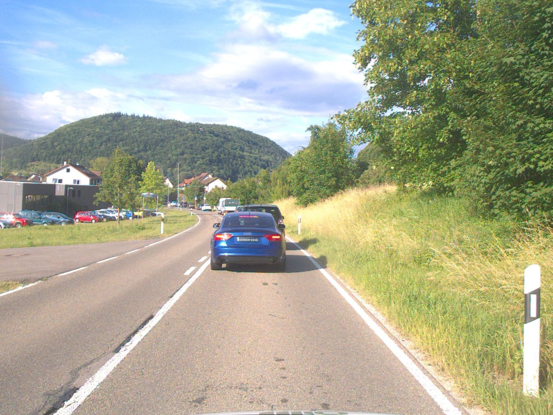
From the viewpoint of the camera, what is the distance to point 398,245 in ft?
46.8

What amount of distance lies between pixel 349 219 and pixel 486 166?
1354cm

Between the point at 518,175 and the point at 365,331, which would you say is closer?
the point at 365,331

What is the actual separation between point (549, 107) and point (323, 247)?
8.75m

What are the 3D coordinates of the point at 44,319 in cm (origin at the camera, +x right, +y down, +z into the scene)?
(-306, 141, 736)

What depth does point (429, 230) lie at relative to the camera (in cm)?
1633

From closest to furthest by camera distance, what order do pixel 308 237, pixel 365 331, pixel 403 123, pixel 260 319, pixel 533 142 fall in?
pixel 365 331
pixel 260 319
pixel 533 142
pixel 403 123
pixel 308 237

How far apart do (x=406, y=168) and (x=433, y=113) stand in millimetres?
4399

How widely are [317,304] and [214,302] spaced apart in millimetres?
1656

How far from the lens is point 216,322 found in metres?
7.25

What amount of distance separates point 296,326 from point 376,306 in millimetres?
2002

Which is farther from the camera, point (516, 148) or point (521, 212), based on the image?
point (521, 212)

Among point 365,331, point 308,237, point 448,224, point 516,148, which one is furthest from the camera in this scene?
point 308,237

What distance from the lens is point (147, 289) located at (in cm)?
1008

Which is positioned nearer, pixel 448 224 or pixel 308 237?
pixel 448 224

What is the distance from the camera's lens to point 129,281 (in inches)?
440

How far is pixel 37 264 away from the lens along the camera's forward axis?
14.9m

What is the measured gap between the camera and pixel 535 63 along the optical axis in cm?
1270

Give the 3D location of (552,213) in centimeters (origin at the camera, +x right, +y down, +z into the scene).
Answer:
(575, 11, 1164)

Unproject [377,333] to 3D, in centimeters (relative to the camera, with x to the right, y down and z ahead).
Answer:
(123, 146, 677)

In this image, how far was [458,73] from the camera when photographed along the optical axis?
1714 centimetres

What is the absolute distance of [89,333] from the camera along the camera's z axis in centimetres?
664

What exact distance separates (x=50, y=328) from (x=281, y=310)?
3198mm
